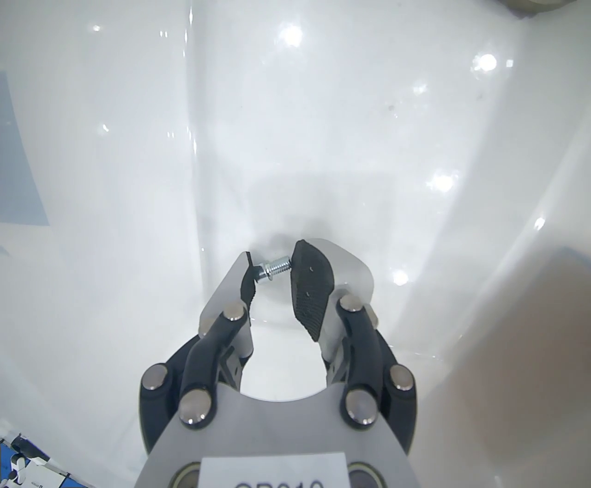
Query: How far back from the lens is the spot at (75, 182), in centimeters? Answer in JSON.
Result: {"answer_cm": 12.5}
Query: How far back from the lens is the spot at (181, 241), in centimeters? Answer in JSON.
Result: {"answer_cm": 13.6}
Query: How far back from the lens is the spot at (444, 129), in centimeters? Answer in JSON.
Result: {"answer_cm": 8.7}
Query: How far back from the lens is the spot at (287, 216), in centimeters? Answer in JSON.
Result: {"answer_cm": 11.8}
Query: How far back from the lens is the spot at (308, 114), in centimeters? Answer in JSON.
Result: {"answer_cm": 9.3}
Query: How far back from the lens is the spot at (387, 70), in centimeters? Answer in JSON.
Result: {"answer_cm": 8.1}
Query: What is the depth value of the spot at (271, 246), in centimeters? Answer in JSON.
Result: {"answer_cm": 12.8}
